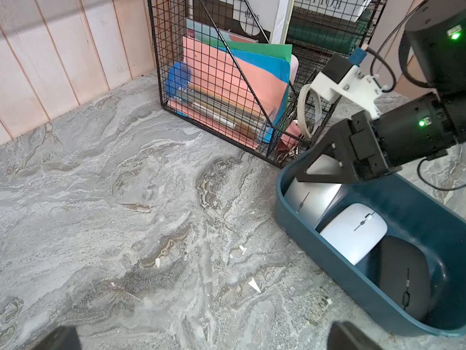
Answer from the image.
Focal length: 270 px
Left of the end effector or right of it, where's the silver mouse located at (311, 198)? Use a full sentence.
To line up with the silver mouse located at (311, 198), the gripper must shift right.
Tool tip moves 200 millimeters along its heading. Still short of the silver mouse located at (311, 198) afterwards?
yes
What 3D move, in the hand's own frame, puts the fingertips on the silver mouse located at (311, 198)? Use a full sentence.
The gripper should go 153 millimeters right, 102 millimeters down and 263 millimeters forward.
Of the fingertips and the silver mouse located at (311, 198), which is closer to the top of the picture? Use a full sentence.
The silver mouse located at (311, 198) is closer to the top edge than the fingertips.
